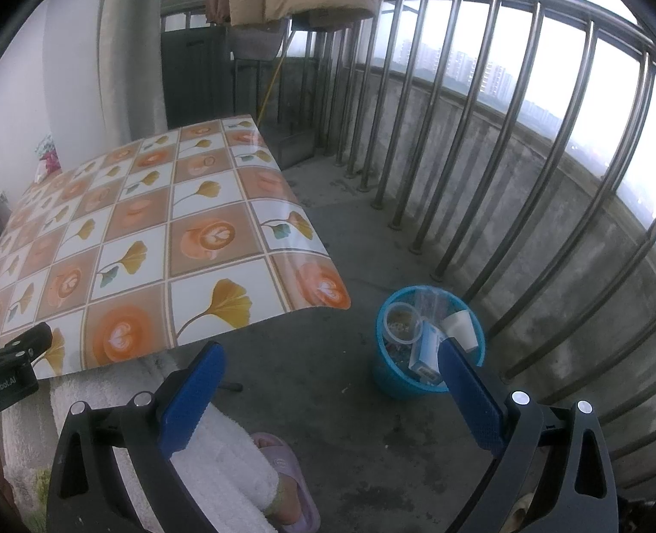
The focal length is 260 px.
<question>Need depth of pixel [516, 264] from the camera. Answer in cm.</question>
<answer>65.3</answer>
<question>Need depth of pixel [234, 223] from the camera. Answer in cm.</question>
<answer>25.9</answer>
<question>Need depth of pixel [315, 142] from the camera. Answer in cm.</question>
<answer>153.2</answer>
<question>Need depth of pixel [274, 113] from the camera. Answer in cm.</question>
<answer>155.4</answer>
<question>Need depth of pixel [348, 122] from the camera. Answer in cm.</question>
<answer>128.7</answer>
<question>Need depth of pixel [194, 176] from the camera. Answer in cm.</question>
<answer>30.7</answer>
